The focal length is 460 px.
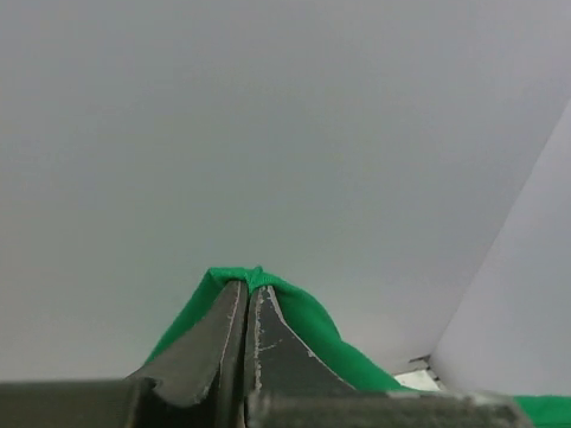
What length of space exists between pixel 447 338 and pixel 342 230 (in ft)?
1.574

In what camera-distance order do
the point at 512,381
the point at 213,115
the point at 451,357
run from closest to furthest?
1. the point at 213,115
2. the point at 512,381
3. the point at 451,357

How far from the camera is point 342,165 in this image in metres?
0.655

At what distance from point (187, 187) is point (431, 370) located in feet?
2.545

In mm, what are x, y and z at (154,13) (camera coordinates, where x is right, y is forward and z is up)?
(-129, 451, 198)

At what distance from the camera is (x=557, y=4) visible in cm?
66.7

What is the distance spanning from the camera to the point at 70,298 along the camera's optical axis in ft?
1.901

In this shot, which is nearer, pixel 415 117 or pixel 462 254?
pixel 415 117

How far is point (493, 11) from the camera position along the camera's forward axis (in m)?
0.624

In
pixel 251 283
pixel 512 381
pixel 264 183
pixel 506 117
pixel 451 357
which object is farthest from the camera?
pixel 451 357

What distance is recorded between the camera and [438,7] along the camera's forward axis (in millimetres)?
586

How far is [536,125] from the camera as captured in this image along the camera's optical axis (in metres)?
0.791

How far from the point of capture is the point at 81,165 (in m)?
0.498

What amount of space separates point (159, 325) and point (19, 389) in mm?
673

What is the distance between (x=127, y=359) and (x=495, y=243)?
0.717 meters

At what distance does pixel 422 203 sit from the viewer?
772 mm

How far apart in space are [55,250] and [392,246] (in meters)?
0.526

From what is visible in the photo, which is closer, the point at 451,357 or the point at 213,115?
the point at 213,115

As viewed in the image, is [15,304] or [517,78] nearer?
[15,304]

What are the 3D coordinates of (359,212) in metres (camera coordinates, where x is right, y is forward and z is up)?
(0.115, 0.721, 0.002)

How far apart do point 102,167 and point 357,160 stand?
343 mm

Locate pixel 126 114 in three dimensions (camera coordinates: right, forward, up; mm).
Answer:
(-171, 489, 107)

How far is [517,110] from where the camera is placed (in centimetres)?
75.0
